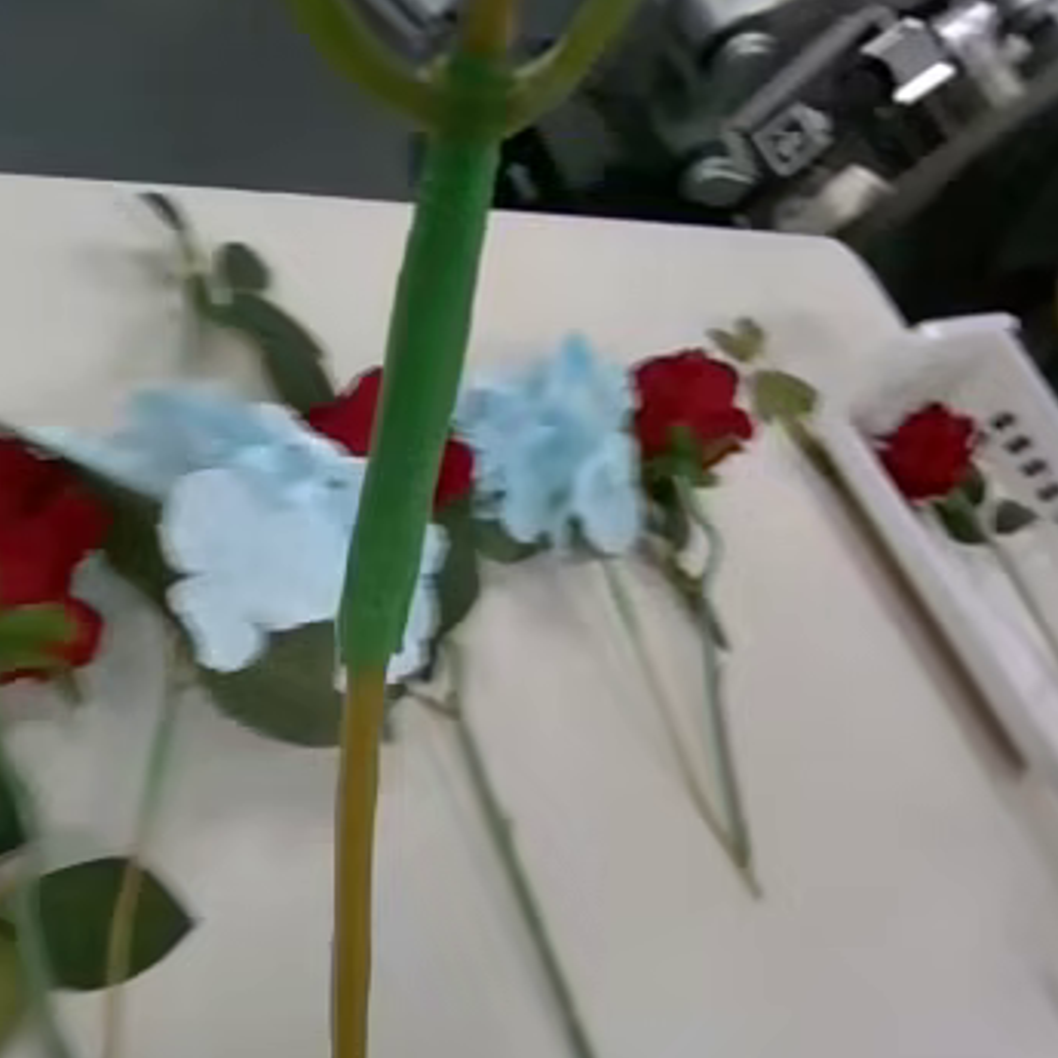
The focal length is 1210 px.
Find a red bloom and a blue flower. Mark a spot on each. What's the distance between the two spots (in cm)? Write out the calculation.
Red bloom: at (933, 449), depth ≈ 89.9 cm
Blue flower: at (559, 449), depth ≈ 56.6 cm
Gap across the image ≈ 34.3 cm
Depth gap = 89.9 − 56.6 = 33.3 cm
Distance = √(gap across the image² + depth gap²) = √(34.3² + 33.3²) = 47.8 cm
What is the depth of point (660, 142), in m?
2.457
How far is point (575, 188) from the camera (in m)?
2.337
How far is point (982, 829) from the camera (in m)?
0.823
